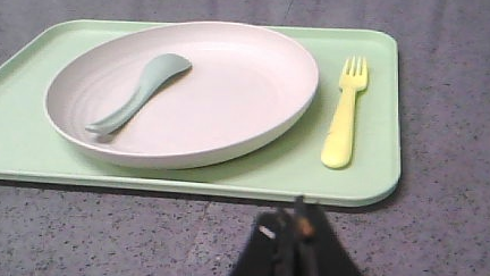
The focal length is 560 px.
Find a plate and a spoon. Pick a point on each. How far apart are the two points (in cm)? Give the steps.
Plate: at (247, 88), depth ≈ 51.7 cm
Spoon: at (167, 65), depth ≈ 52.3 cm
Difference in the image plane ≈ 7.9 cm
Depth difference = 52.3 - 51.7 = 0.6 cm
Straight-line distance = √(difference in the image plane² + depth difference²) = √(7.9² + 0.6²) = 7.9 cm
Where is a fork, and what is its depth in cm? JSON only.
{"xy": [336, 153], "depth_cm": 41.3}
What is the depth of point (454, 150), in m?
0.43
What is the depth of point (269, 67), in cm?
54.3
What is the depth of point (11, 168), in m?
0.42
